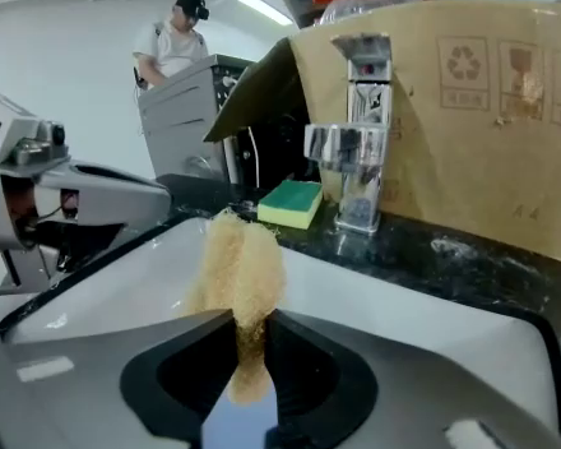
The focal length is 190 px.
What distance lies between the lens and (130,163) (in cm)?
153.7

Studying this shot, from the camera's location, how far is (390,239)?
196 mm

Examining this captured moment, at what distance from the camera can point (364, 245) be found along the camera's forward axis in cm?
19.1

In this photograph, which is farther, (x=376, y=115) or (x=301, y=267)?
(x=301, y=267)

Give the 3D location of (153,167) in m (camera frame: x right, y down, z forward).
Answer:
(-0.593, -0.267, 0.765)

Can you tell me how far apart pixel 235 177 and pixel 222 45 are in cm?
271.6

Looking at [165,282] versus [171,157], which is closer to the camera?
[165,282]

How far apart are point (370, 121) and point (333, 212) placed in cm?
12.0

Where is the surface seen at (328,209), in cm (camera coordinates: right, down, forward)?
(6.3, -1.9, 25.3)

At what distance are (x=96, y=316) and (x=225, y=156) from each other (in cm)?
47.0

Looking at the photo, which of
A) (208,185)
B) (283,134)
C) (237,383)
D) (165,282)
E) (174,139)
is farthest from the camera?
(283,134)

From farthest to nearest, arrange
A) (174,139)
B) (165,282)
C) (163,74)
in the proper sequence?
1. (163,74)
2. (174,139)
3. (165,282)

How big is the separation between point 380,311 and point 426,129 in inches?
7.51

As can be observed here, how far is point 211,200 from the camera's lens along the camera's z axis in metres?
0.30

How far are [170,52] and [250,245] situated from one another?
1699 mm

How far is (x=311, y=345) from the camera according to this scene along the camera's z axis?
71mm

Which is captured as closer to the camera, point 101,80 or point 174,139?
point 174,139

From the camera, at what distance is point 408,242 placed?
0.19 metres

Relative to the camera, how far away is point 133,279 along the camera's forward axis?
0.20m

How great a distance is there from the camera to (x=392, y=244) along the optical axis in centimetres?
19.0

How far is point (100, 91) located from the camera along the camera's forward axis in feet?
3.55

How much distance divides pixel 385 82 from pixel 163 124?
0.73m

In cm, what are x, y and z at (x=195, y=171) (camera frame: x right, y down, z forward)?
(-29.2, -18.4, 61.1)
